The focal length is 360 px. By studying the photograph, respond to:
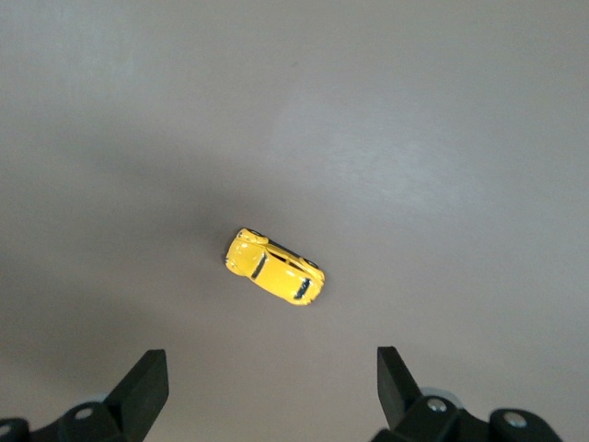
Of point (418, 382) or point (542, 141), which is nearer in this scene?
point (542, 141)

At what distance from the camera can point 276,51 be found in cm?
34.4

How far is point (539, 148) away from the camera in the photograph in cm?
35.1

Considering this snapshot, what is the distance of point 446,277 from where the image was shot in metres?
0.373

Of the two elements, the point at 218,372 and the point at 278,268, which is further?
the point at 218,372

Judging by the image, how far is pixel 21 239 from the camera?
0.377 meters

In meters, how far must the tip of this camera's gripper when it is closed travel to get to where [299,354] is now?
0.244

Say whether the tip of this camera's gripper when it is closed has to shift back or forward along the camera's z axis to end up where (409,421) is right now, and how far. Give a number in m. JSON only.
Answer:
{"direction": "back", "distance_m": 0.066}

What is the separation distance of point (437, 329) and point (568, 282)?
0.144 metres

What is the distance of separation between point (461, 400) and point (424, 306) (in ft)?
0.394

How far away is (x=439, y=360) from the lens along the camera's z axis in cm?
38.7

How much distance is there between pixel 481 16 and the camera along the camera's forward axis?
33.4 centimetres

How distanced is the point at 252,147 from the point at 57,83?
0.206 m

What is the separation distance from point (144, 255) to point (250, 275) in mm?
124

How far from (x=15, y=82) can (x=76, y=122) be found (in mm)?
70

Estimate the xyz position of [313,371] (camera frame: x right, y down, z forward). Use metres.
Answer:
(0.018, 0.165, 0.393)

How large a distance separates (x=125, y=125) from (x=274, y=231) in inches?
7.29

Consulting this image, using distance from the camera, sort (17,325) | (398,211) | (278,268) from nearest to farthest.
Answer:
(278,268) < (398,211) < (17,325)

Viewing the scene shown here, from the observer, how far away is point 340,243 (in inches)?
14.64

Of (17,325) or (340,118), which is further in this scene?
(17,325)

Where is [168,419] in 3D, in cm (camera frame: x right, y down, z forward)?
(-14.7, 22.6, 40.5)

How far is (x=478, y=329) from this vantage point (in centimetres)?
38.1

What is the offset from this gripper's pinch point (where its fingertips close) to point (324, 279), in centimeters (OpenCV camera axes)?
(3.9, -0.1, 20.1)

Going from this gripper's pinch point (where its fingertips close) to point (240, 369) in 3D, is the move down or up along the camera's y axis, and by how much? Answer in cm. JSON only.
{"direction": "down", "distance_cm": 10.4}

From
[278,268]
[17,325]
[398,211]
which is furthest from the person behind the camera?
[17,325]

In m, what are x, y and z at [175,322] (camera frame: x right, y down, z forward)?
(-0.133, 0.110, 0.389)

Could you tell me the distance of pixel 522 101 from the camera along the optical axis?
1.130ft
